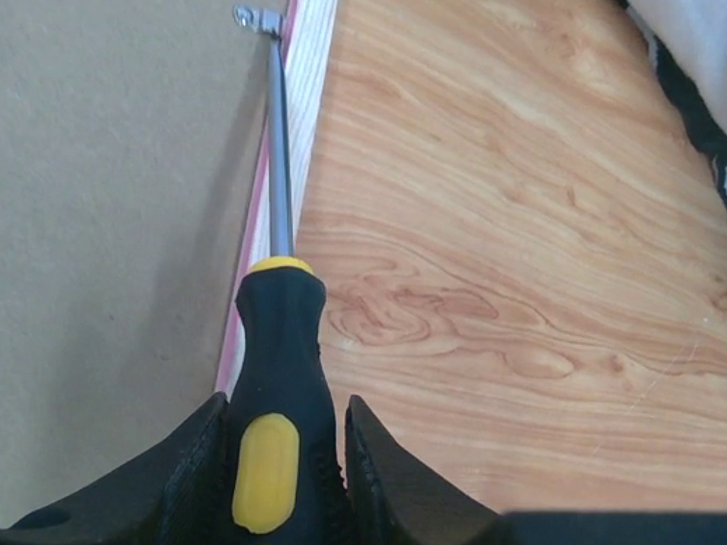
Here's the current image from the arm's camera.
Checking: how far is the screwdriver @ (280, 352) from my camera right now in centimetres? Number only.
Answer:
12.9
